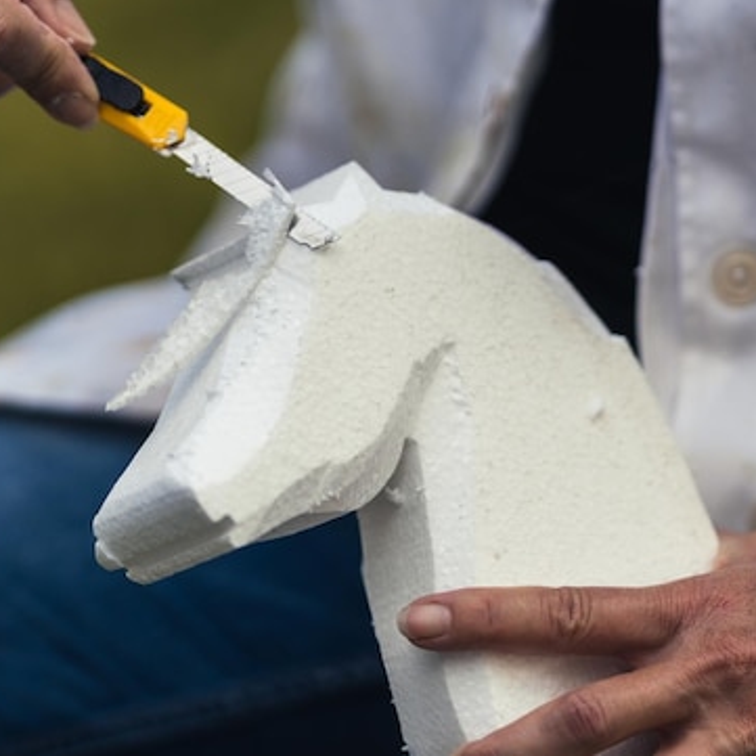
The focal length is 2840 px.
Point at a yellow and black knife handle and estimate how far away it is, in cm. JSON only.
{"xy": [137, 105], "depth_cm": 83.9}
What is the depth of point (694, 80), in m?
0.939
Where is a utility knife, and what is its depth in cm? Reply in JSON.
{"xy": [189, 145], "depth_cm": 83.2}
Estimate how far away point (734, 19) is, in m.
0.923
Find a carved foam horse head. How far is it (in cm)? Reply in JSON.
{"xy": [279, 384], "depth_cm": 76.6}
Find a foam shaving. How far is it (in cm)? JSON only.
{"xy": [212, 298], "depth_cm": 79.4}
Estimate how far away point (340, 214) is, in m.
0.801
